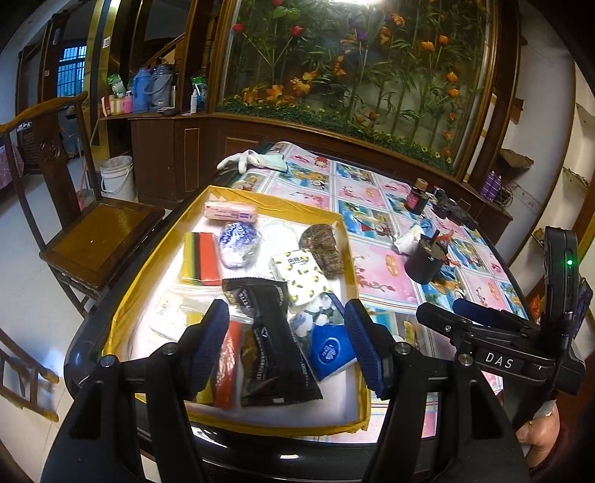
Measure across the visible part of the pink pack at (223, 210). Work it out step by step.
Real size ≈ 7.8 cm
Edges: (204, 209), (258, 214)
Size in the image = √((258 - 204)² + (214 - 209)²) = 54 px
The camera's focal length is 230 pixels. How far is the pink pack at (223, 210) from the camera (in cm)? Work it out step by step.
Distance from the camera = focal length × real size / size in the image = 230 × 7.8 / 54 = 33.2 cm
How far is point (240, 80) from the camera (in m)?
1.209
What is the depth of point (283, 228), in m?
0.325
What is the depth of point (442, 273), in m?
0.323
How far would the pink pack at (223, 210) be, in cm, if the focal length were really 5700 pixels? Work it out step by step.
Distance from the camera = focal length × real size / size in the image = 5700 × 7.8 / 54 = 823.3 cm
